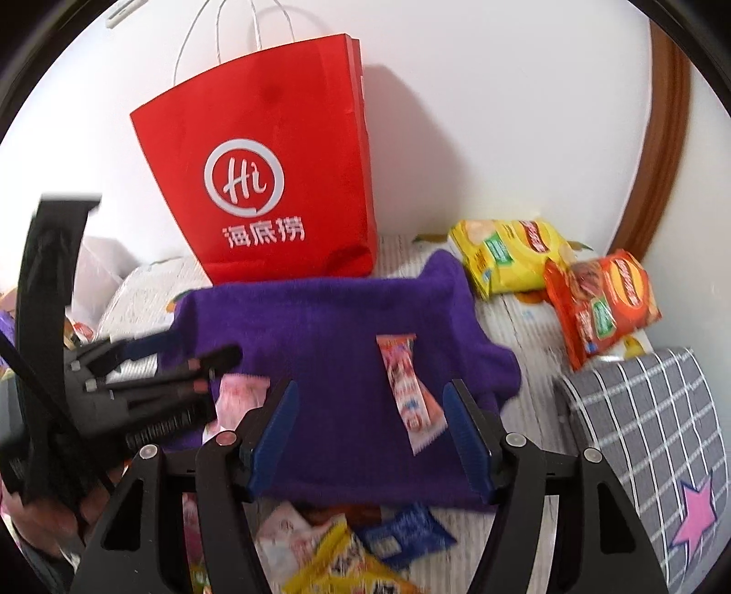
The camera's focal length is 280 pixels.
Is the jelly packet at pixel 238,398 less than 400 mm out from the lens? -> Yes
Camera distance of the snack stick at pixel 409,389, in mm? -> Around 211 mm.
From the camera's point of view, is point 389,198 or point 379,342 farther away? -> Point 389,198 is more distant.
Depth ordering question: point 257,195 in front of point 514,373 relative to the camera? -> No
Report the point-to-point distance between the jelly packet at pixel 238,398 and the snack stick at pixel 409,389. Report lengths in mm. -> They're about 155 mm apart.
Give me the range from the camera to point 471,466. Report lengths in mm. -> Estimated at 75 mm.
